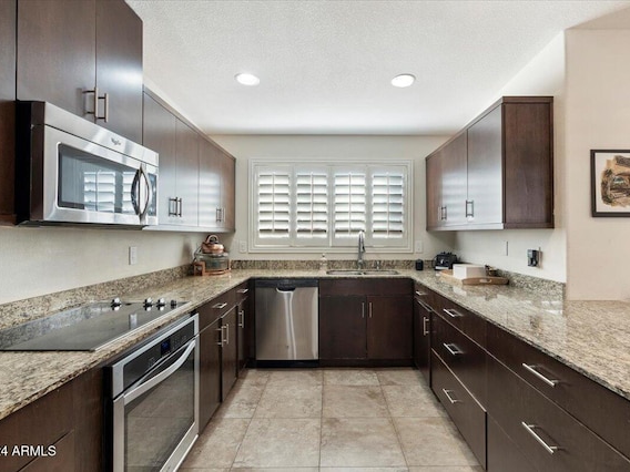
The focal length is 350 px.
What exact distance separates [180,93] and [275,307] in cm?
203

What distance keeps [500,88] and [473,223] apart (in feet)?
3.67

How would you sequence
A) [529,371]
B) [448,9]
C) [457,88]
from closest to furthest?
[529,371], [448,9], [457,88]

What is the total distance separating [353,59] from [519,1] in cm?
97

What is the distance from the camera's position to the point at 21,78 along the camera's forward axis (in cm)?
118

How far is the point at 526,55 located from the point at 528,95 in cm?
25

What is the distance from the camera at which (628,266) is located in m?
1.95

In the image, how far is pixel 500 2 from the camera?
68.1 inches

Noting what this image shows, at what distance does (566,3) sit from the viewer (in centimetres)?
174

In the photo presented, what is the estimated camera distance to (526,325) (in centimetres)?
149

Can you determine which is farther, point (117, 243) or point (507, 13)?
point (117, 243)

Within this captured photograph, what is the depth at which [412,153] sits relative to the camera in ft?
13.1

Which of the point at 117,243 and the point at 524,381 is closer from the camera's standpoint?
the point at 524,381

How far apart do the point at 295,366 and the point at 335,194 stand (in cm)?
186

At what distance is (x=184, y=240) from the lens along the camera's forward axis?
11.3 feet

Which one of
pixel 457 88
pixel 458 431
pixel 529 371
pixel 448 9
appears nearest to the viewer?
pixel 529 371

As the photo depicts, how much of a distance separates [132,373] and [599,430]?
1.55 m

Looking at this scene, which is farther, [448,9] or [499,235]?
[499,235]

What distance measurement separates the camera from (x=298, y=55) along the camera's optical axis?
2.29 m

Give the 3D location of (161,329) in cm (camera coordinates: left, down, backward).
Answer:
(69, 42, -162)

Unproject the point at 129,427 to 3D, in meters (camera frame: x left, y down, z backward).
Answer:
(0.69, 0.71, -1.34)

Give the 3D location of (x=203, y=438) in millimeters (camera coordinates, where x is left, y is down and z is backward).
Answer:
(696, 1272, -2246)

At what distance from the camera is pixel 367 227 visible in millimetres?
3959
